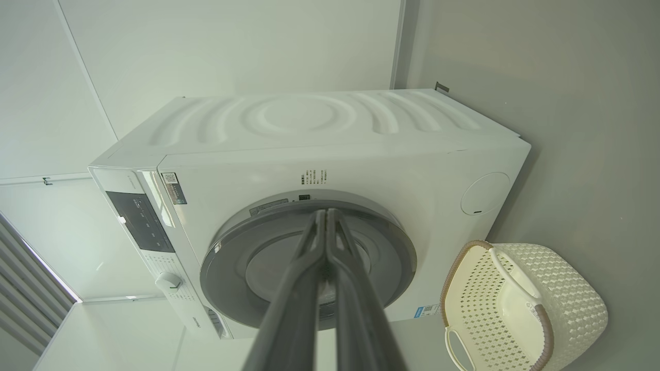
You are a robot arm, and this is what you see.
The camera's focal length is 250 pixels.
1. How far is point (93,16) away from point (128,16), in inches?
3.9 in
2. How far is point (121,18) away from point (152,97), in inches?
9.2 in
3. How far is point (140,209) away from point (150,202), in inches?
1.2 in
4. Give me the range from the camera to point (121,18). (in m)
0.733 m
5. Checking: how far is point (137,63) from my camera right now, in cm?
80.3 cm
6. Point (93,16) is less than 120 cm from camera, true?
yes
